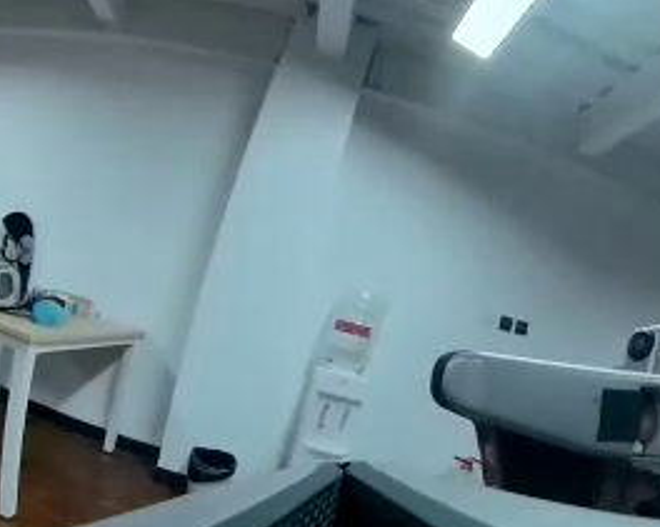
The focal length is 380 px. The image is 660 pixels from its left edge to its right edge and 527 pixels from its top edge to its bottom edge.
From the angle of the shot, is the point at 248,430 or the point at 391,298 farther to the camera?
the point at 391,298

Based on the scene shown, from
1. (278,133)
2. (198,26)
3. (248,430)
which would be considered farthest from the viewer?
(198,26)

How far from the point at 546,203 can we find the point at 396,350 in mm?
1476

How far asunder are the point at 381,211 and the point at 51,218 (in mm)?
2106

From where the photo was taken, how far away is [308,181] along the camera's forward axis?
209.4cm

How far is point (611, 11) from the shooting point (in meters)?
1.572

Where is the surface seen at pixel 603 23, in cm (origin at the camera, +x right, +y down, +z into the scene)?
(153.2, -138.1, 167.1)

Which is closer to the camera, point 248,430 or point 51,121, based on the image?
point 248,430

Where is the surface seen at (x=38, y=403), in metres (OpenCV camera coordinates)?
(-1.852, 0.866, 1.966)

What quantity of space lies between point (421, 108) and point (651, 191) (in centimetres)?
204.5

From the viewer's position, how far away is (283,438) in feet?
6.625

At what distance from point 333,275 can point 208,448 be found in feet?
3.892

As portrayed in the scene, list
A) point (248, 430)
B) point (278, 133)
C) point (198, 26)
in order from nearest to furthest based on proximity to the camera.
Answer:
1. point (248, 430)
2. point (278, 133)
3. point (198, 26)

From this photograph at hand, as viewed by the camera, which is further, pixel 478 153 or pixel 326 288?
pixel 478 153

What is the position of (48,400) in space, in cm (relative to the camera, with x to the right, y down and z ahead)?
(-177.8, 84.7, 198.2)

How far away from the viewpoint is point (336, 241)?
7.331 feet

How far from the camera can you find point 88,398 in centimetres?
201.1

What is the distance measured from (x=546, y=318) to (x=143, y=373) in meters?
2.574

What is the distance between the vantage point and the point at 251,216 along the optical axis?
203.4 cm

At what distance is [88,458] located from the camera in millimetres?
1730

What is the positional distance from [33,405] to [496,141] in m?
3.527

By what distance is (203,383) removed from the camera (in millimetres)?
1876

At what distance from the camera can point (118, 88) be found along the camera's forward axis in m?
2.263
